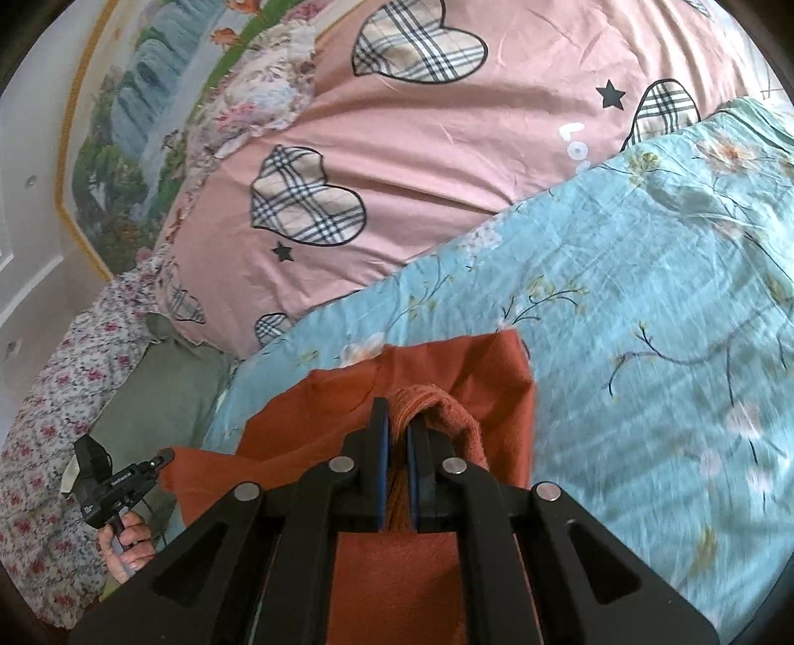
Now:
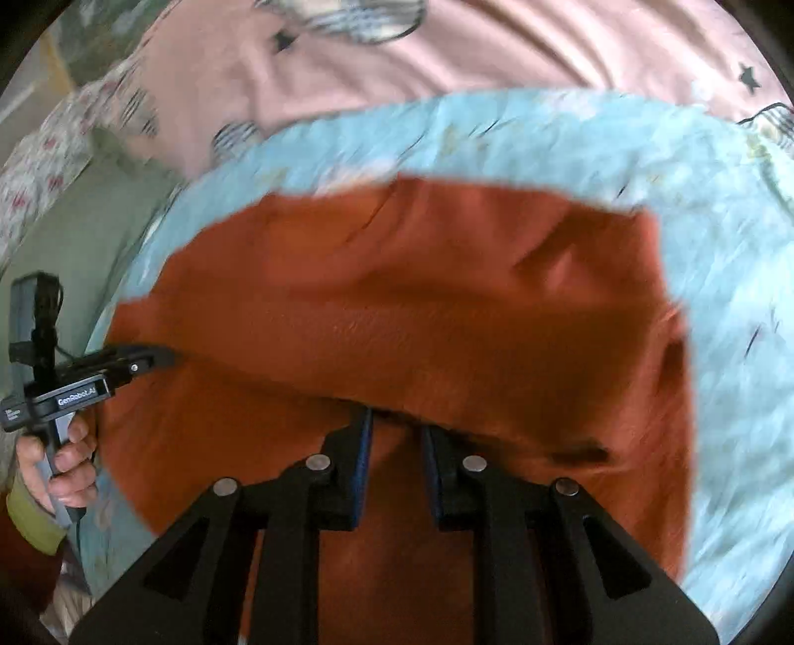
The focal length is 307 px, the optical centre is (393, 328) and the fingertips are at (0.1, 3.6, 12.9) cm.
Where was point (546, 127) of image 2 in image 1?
[470, 270]
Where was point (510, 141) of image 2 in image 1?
[448, 294]
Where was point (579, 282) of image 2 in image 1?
[478, 394]
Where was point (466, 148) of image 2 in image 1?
[423, 309]
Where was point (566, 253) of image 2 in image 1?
[470, 375]
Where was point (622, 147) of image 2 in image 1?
[520, 260]
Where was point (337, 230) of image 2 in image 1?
[357, 392]
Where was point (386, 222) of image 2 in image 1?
[381, 384]
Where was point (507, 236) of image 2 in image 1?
[442, 378]
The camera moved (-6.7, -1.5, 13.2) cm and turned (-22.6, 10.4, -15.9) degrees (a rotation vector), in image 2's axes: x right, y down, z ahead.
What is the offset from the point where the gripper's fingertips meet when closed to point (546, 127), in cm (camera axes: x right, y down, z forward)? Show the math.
Same point in image 1: (470, 270)
Lens distortion: too large to triangulate
Estimated depth ≈ 20.2 cm
Right of the camera ≈ 13.4 cm
Down from the camera ≈ -17.6 cm
From the fingertips = (right, down, depth) - fingertips = (13.4, -17.6, 20.2) - (0.1, 3.6, 12.9) = (13.3, -21.2, 7.3) cm
Is that point where the fingertips would close? no
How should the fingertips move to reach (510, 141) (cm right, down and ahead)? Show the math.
Same point in image 1: (448, 294)
Lens distortion: too large to triangulate
Estimated depth ≈ 21.0 cm
Right of the camera ≈ 9.9 cm
Down from the camera ≈ -15.7 cm
From the fingertips = (right, down, depth) - fingertips = (9.9, -15.7, 21.0) - (0.1, 3.6, 12.9) = (9.8, -19.3, 8.1) cm
Is that point where the fingertips would close? no
